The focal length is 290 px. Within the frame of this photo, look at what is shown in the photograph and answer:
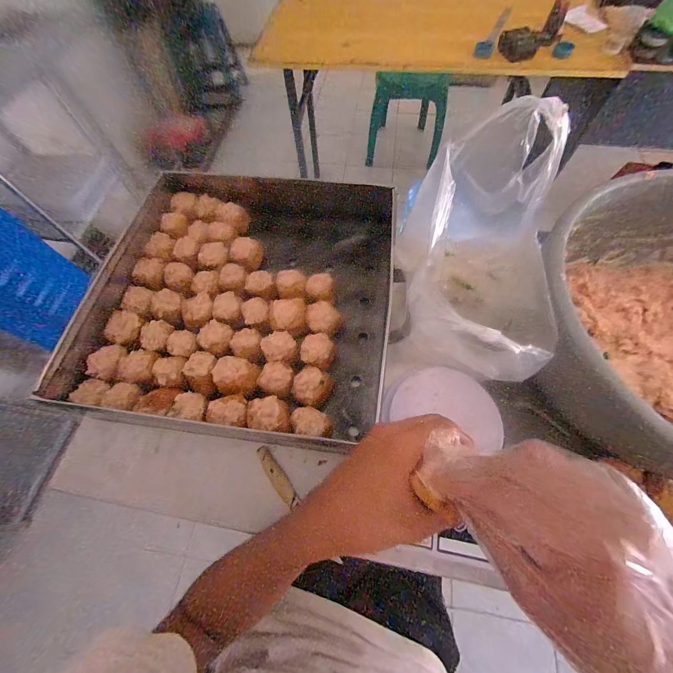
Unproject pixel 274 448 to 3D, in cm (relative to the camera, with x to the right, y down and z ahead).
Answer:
(-8.2, 14.8, 38.1)

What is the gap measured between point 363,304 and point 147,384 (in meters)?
0.32

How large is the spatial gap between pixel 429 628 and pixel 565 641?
393 millimetres

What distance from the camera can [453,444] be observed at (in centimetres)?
20.6

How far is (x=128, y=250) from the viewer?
0.43 m

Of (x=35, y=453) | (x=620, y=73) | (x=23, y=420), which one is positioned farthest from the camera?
(x=620, y=73)

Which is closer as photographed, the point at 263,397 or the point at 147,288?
the point at 263,397

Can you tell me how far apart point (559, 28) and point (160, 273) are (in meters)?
1.37

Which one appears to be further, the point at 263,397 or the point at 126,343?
the point at 126,343

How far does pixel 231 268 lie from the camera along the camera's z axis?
1.496 feet

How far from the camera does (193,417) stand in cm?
34.6

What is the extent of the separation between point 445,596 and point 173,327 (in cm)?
117.4

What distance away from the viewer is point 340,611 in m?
0.39

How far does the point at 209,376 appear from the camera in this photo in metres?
0.37

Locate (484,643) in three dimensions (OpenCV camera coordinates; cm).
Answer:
(45.7, 94.6, 88.9)

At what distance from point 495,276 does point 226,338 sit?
0.40m

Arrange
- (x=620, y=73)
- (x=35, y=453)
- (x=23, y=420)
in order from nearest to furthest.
1. (x=23, y=420)
2. (x=35, y=453)
3. (x=620, y=73)

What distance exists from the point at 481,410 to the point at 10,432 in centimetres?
53.6

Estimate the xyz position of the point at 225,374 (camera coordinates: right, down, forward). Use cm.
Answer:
(-14.3, 4.9, 37.2)

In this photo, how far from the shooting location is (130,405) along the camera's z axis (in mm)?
360

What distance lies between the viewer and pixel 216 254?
0.46 metres

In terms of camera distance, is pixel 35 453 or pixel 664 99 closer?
pixel 35 453

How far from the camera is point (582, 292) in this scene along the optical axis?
15.69 inches
